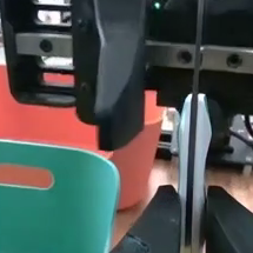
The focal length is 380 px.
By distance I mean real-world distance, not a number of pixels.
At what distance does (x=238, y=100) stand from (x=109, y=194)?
0.166 m

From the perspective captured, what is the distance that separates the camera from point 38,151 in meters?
0.332

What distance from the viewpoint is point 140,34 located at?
0.132 m

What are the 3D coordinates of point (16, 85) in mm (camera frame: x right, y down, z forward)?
(-51, -19, 185)

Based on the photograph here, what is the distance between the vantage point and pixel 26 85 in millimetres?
186

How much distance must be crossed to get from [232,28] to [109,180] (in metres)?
0.183

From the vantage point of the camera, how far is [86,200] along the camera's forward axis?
13.06 inches

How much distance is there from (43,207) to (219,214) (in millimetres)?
284

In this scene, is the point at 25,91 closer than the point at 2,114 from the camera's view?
Yes

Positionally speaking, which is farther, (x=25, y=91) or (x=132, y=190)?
(x=132, y=190)

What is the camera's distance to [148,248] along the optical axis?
6.8 cm

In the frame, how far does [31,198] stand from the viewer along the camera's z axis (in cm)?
34.4

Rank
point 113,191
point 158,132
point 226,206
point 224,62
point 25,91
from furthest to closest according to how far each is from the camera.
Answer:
1. point 158,132
2. point 113,191
3. point 25,91
4. point 224,62
5. point 226,206

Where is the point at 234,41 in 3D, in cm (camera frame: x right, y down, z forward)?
(4.6, -3.6, 16.0)

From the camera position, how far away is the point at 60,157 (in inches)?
12.97

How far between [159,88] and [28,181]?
0.210m

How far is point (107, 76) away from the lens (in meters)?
0.113
